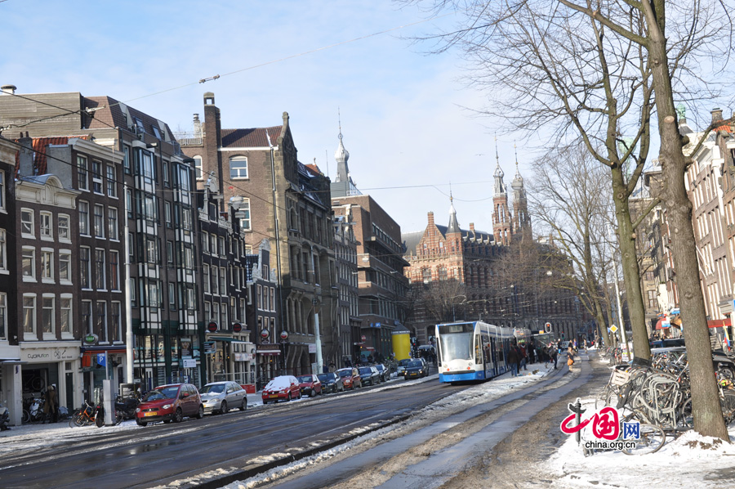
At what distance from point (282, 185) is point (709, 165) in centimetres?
3572

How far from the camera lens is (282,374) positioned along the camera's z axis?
69625mm

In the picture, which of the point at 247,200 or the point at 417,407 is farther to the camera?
the point at 247,200

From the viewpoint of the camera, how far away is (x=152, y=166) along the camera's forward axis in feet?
172

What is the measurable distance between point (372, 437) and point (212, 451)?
11.4 ft

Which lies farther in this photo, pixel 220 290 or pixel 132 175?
pixel 220 290

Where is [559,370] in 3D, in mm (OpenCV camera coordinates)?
(12729, 8387, 56594)

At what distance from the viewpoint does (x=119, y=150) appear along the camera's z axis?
4903 cm

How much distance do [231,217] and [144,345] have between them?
1601 centimetres

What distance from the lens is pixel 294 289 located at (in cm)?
7388

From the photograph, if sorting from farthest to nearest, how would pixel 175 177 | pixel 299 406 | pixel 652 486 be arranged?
pixel 175 177
pixel 299 406
pixel 652 486

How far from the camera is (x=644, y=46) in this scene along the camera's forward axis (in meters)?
12.9

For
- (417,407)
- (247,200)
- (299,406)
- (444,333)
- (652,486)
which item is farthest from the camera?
(247,200)

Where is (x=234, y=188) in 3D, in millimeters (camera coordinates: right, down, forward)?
(-11641, -4907, 74688)

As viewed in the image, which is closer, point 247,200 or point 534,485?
point 534,485

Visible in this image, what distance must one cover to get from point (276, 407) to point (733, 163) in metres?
29.1

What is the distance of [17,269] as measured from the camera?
129ft

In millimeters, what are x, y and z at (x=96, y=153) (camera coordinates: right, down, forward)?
(-14755, -4963, 46406)

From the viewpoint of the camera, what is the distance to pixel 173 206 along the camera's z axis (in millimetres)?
54188

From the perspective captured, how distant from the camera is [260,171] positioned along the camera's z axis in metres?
75.0

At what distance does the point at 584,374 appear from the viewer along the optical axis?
4816cm

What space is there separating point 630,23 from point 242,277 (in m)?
49.3

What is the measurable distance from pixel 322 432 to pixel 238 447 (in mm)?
2867
